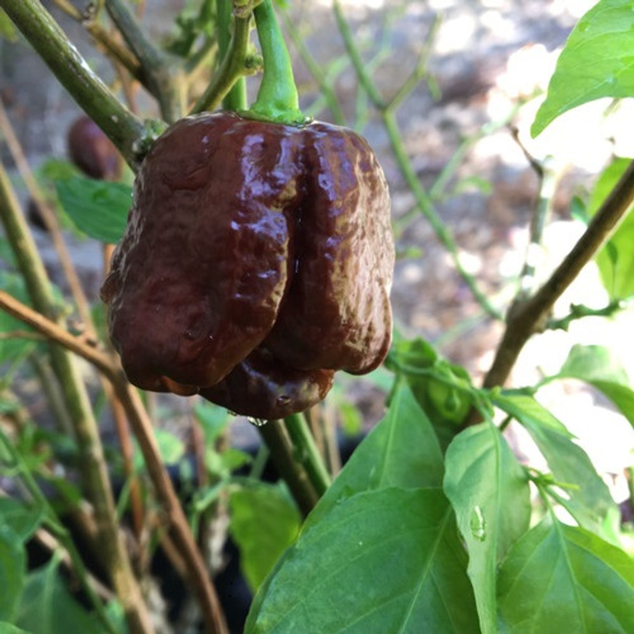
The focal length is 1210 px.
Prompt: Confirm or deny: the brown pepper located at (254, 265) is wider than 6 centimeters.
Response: No.

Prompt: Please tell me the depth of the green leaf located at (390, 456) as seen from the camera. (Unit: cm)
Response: About 21.8 centimeters from the camera.

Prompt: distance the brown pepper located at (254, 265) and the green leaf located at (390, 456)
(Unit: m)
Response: It comes to 0.050 meters.

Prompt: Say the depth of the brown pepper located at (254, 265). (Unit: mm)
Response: Roughly 189 millimeters from the viewpoint.

